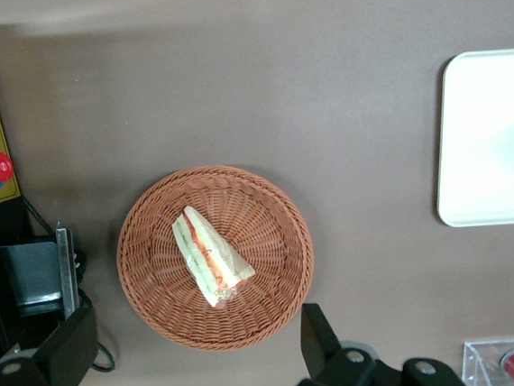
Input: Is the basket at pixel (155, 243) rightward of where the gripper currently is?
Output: Nope
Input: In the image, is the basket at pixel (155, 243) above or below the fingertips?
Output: Above
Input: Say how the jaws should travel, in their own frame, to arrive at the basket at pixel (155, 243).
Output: 13.1 centimetres to the left, then 9.1 centimetres down, then 38.4 centimetres forward
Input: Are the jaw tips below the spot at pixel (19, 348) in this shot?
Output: Nope
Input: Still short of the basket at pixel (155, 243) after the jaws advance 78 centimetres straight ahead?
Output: Nope
